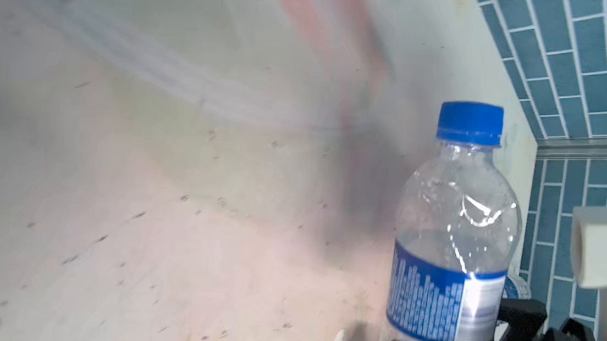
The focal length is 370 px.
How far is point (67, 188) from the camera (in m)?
0.150
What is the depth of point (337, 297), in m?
0.286
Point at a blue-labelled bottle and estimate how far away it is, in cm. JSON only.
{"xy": [457, 211], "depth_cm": 17.8}
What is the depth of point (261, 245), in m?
0.228
